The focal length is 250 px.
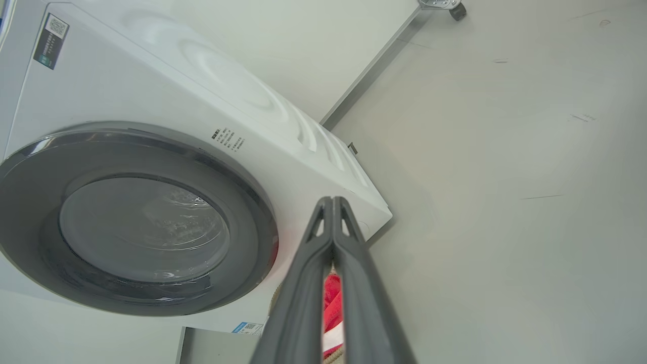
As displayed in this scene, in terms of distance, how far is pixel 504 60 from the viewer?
57.7cm

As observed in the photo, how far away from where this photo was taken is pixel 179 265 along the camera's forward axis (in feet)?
1.80

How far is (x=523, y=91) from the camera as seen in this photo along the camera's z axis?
0.51 metres

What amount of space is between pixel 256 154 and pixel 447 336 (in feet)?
1.45

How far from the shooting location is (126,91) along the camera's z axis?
12.43 inches

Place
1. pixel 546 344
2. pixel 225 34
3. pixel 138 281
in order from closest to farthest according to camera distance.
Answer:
pixel 546 344 < pixel 138 281 < pixel 225 34

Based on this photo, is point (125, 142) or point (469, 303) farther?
point (469, 303)

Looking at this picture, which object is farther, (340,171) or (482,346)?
(340,171)

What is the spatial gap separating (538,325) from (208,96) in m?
0.57

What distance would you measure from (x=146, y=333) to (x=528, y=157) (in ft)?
4.96

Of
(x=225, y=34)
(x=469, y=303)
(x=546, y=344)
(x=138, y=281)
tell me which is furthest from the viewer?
(x=225, y=34)

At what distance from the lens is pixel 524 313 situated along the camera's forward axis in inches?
13.61

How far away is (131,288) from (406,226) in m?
0.61

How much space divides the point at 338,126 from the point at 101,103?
2.733 feet

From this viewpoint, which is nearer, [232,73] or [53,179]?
[53,179]

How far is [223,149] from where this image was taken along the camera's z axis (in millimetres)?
390

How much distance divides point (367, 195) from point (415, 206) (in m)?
0.13

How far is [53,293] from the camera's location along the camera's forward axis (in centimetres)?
47.2

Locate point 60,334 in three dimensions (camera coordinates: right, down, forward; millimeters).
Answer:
(-971, 579, 866)

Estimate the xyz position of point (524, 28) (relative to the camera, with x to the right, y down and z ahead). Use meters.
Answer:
(0.496, -0.369, 0.574)

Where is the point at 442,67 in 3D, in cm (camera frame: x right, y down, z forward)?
(36.7, -33.8, 73.5)

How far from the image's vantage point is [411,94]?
2.594 feet

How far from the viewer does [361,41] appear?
2.945ft
